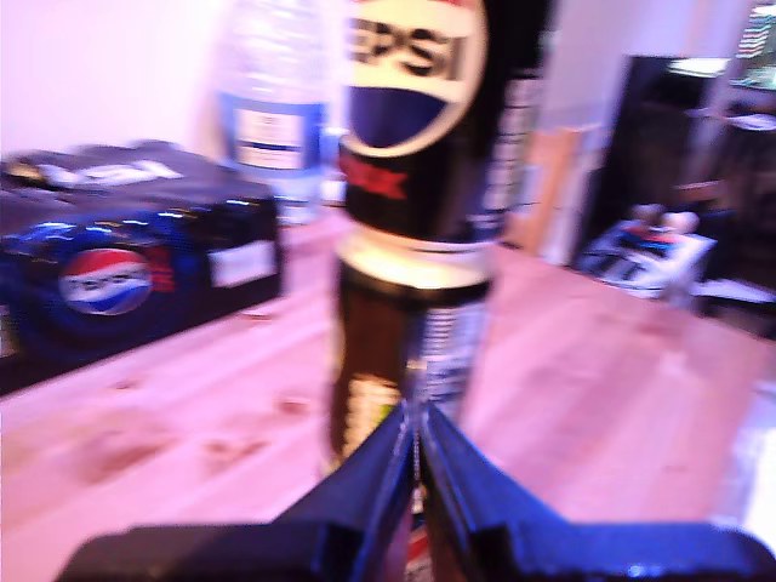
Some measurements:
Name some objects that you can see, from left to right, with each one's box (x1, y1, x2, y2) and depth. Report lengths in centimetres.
1. black Pepsi multipack: [0, 142, 281, 367], 45.2 cm
2. clear plastic water bottle: [221, 0, 326, 224], 70.4 cm
3. black soda can: [330, 229, 492, 468], 19.3 cm
4. black soda can: [340, 0, 553, 250], 15.6 cm

